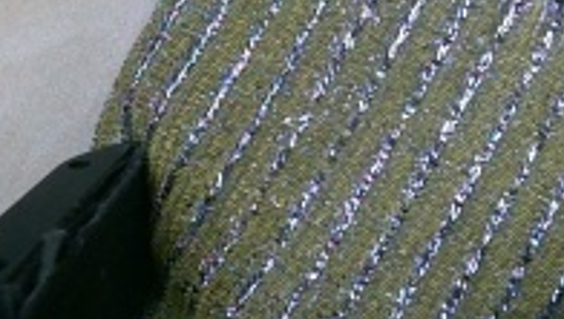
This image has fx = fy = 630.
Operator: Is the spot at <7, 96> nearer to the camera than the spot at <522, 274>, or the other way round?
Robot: spot at <522, 274>
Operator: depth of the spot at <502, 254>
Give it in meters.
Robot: 0.082
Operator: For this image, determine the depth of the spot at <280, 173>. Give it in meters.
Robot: 0.089
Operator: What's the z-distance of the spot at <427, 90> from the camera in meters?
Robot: 0.087
